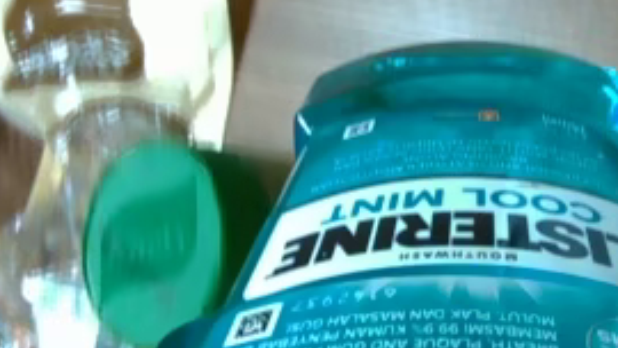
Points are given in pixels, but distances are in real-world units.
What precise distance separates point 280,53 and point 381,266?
243 millimetres

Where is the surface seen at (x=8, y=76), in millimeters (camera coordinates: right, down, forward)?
(-137, -46, 379)

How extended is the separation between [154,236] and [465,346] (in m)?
0.169

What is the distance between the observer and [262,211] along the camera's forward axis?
0.233 m

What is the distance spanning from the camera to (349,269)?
0.098 m

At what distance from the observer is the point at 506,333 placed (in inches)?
3.22

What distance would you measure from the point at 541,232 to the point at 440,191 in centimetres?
1.6

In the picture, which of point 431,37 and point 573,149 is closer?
point 573,149

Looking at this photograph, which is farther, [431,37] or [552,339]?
[431,37]

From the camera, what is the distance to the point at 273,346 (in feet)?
0.295

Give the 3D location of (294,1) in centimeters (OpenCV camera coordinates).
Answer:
(-0.5, -7.5, 32.7)

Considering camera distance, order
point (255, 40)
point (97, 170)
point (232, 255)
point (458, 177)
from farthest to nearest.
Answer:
point (97, 170) → point (255, 40) → point (232, 255) → point (458, 177)

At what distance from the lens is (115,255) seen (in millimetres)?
250

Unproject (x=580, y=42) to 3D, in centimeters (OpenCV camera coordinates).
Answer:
(9.1, -4.5, 23.8)

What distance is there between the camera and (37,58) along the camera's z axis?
371mm

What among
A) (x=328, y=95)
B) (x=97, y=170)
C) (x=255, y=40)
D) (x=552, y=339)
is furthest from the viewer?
(x=97, y=170)

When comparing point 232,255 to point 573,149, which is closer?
point 573,149

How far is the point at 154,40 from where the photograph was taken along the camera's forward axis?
0.351 m

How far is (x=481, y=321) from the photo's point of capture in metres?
0.084

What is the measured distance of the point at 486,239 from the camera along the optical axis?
9.6 centimetres

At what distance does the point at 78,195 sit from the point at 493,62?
0.275 metres

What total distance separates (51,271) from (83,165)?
49 millimetres

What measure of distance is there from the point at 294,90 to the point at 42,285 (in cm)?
14.5
